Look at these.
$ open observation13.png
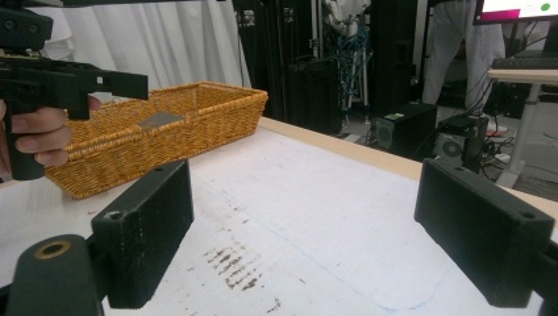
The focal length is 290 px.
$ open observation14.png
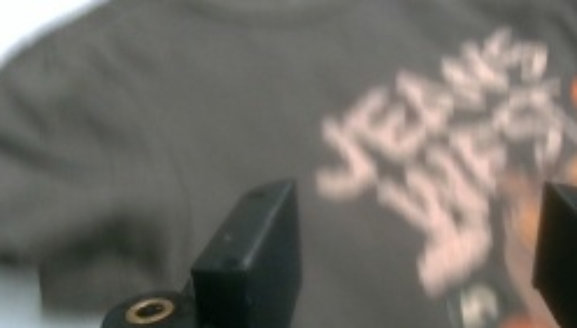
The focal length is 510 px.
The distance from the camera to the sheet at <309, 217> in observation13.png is 13.5 in.
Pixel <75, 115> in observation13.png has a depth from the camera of 10.9 in.
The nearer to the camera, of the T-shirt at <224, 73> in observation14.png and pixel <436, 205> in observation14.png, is pixel <436, 205> in observation14.png.
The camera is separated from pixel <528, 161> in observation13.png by 65.4 in.
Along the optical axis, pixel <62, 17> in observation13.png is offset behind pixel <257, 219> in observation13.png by 43.4 in.
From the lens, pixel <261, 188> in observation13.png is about 16.3 in away.
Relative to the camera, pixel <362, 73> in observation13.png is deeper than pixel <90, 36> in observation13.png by 32.4 in.
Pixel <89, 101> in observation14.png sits 9.3 in from the camera.
